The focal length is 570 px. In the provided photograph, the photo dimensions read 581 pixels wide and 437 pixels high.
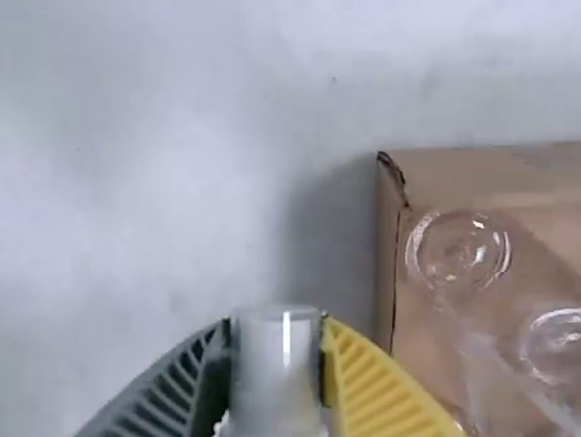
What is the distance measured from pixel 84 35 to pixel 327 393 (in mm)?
130

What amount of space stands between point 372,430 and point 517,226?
0.398 ft

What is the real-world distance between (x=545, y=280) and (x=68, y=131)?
17.1 cm

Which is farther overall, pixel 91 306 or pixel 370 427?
pixel 91 306

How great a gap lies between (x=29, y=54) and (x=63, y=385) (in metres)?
0.118

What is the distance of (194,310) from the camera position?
0.206 metres

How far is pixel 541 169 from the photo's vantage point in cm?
16.6

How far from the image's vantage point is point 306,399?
121 mm

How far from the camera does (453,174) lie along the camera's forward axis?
0.544 ft

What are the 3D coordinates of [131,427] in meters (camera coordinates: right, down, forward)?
(-0.028, 0.036, 0.097)

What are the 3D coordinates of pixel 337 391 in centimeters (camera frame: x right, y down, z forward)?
(0.9, 3.4, 11.1)

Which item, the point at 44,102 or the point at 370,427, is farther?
the point at 44,102

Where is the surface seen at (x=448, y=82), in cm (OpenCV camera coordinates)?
(5.0, -4.3, 18.5)

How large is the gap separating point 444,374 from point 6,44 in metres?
0.186

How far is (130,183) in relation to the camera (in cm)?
19.2

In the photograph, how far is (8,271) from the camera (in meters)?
0.199

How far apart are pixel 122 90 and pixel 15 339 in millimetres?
99

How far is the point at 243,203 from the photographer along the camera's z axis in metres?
0.195

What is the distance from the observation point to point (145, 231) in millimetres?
197

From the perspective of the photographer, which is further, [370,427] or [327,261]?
[327,261]

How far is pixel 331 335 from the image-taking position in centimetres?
12.7
